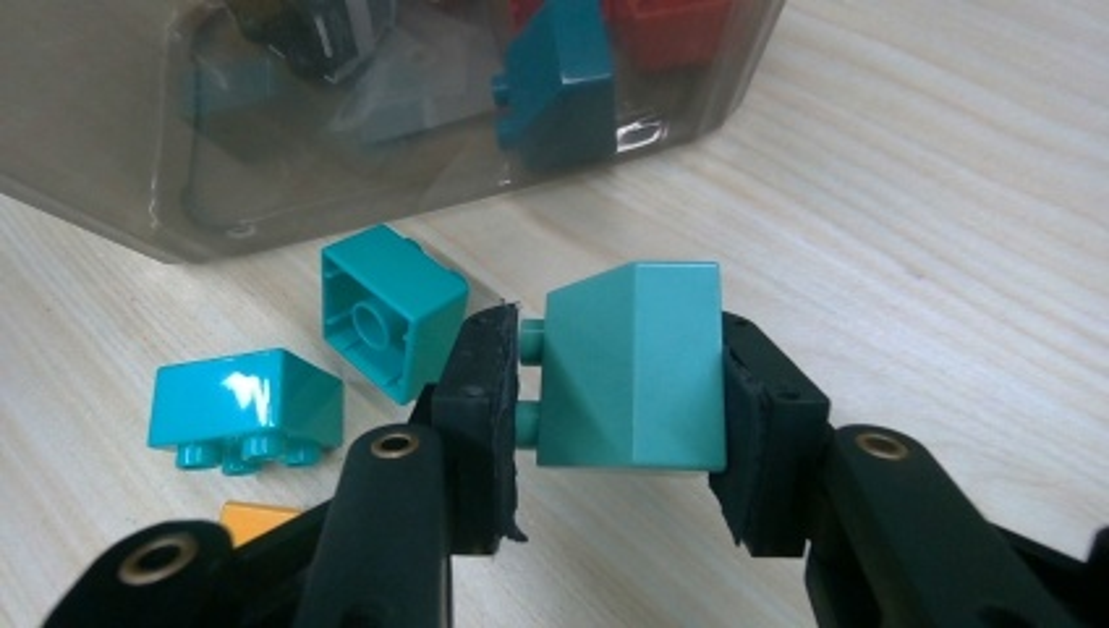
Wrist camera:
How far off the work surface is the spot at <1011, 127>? It's 0.0 cm up.
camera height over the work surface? It's 14.9 cm up.
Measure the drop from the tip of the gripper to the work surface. I'd estimate 4.1 cm.
